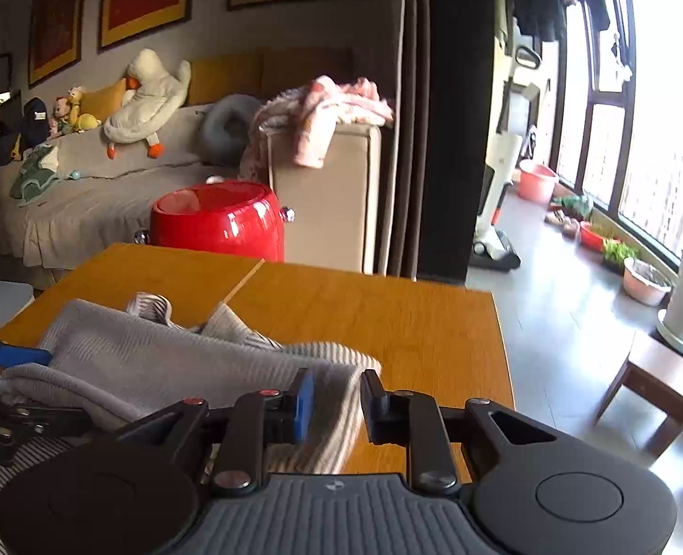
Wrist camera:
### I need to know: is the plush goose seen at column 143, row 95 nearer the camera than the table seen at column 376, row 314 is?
no

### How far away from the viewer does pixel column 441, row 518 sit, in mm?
45mm

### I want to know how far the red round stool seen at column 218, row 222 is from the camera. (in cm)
50.4cm

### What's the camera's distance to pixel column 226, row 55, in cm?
131.3cm

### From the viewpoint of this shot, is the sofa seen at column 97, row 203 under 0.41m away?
no

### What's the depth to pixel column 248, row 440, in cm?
6.6cm

